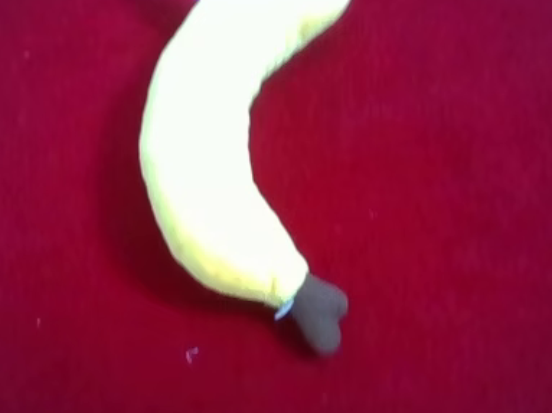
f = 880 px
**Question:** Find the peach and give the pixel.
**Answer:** Not visible.

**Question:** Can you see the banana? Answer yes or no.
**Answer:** Yes.

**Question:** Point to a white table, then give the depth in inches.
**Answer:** White table not visible.

